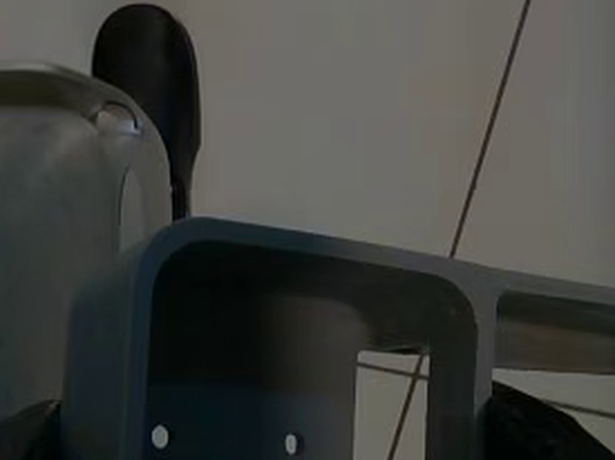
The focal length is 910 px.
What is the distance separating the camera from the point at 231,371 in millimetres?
114

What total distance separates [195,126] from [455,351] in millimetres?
501

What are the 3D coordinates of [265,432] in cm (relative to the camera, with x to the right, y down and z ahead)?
(-0.6, 2.6, 11.5)

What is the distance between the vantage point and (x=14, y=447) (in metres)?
0.088

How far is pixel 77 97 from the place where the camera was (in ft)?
0.831

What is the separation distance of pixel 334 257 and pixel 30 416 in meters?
0.038

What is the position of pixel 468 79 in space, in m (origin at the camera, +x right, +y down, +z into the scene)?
(0.106, -0.100, 0.637)

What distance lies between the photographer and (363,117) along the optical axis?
62.9 centimetres

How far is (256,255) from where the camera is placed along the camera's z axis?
0.101 m

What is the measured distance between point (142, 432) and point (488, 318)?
1.73 inches

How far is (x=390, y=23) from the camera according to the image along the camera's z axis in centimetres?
62.7

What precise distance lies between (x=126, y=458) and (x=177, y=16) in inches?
21.55

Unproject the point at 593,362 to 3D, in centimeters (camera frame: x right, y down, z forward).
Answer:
(4.1, 1.9, 13.6)

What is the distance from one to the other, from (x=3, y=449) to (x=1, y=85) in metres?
0.175

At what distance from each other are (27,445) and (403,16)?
1.869ft

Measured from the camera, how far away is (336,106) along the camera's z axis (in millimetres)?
626

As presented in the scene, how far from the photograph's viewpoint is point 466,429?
0.104m

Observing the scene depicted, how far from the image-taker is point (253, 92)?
0.618 meters
